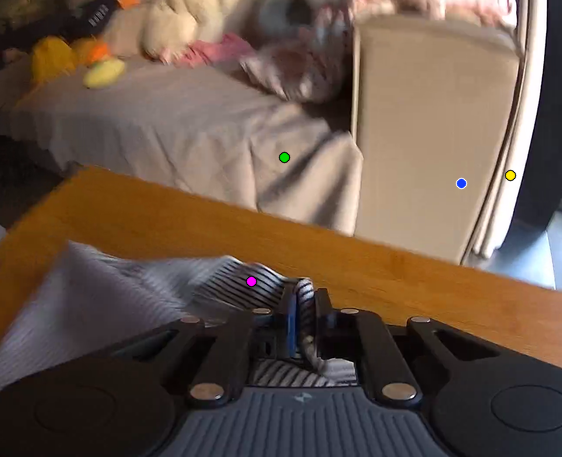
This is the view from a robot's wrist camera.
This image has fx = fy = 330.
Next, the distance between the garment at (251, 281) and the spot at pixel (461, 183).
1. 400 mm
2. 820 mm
1
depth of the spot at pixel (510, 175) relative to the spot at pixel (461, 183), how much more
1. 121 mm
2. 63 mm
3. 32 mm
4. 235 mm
4
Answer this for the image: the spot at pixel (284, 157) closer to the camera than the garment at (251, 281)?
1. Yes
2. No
2
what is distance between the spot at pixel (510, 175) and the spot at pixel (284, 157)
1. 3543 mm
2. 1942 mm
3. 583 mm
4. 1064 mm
3
